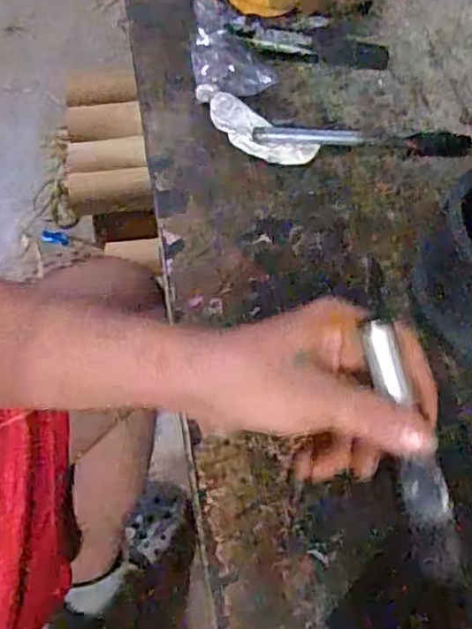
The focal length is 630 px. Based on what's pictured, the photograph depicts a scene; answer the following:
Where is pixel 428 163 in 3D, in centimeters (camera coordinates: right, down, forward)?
(16.4, -13.0, 51.0)

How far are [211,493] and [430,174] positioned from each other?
0.302 m

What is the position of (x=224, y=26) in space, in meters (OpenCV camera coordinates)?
(-0.009, -0.265, 0.555)

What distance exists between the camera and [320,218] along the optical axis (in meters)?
0.480

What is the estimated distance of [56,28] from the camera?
1330 mm

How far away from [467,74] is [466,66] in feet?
0.037

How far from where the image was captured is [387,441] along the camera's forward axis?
0.318 metres

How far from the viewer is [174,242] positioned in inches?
18.61

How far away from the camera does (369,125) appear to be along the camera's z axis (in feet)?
1.713

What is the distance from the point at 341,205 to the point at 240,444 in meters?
0.202

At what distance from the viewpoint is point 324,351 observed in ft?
1.067

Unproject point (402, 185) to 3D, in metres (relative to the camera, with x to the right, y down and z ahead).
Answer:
(0.138, -0.107, 0.496)

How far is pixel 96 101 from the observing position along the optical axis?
1.096 m

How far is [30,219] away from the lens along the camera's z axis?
113.8 cm

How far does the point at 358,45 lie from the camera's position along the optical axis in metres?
0.561
